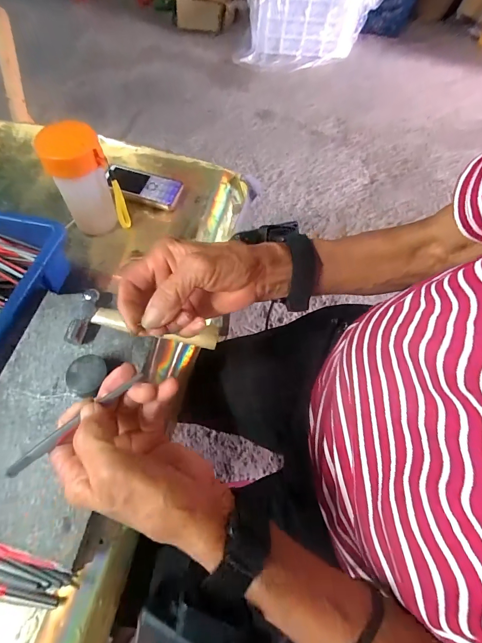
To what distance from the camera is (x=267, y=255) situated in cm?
26.7

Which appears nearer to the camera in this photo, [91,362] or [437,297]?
[437,297]

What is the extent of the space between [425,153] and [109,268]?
1541 mm

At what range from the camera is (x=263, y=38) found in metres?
1.762

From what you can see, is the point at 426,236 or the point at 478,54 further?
the point at 478,54

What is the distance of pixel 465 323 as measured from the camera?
21.6cm

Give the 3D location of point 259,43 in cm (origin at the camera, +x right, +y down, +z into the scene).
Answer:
(8.7, -142.8, 176.9)

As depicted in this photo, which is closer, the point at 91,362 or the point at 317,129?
the point at 91,362

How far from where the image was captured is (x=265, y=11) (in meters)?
1.707

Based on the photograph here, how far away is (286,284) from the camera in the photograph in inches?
11.36

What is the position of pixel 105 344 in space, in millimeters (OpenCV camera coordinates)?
(-140, 23, 336)

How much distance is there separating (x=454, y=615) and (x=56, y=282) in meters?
0.424

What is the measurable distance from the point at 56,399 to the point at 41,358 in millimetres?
47

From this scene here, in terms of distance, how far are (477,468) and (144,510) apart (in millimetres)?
171

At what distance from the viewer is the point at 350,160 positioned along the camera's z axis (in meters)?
1.445

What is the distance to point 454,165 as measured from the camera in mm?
1438

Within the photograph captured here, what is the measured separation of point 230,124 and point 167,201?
46.53 inches

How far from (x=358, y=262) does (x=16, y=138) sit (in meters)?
0.607

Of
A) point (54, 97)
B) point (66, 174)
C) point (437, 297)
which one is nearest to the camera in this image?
point (437, 297)

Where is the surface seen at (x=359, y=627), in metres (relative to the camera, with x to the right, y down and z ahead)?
(0.062, 0.163, 0.184)

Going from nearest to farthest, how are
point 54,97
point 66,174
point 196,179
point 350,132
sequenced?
1. point 66,174
2. point 196,179
3. point 54,97
4. point 350,132

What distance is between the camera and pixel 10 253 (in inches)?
15.51

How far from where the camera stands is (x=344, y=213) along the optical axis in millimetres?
1306
